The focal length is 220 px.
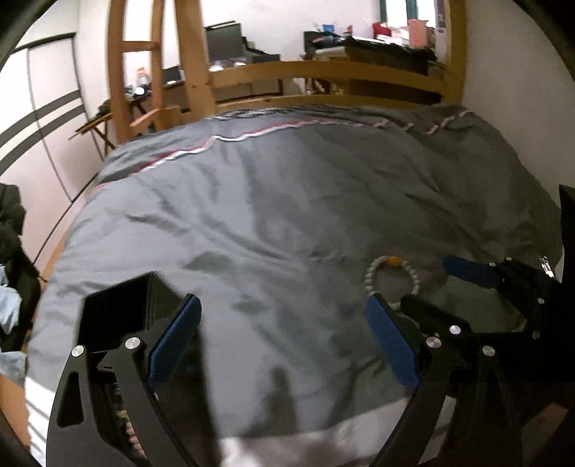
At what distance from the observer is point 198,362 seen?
0.170m

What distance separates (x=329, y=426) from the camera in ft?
0.417

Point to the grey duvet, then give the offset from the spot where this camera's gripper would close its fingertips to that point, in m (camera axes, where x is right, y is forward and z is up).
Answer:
(287, 201), offset (0.003, 0.167, 0.086)

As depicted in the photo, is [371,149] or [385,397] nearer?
[385,397]

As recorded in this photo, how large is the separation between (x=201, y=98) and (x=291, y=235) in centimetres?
72.3

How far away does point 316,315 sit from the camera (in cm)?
18.9

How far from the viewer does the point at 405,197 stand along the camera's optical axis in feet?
0.959

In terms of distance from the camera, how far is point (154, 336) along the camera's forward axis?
0.229 ft

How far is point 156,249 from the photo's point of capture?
257 mm

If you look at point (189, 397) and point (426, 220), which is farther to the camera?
point (426, 220)

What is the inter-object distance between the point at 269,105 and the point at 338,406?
855 mm

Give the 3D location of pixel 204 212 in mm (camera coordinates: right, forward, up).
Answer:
(-111, 290, 37)

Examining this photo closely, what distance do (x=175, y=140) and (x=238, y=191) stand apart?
0.298m

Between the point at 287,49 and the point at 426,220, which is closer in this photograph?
the point at 426,220

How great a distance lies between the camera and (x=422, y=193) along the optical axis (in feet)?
0.956

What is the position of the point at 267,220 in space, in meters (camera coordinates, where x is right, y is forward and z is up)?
(-0.022, 0.263, 0.023)

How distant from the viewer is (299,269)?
0.687 feet

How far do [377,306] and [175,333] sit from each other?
92 millimetres
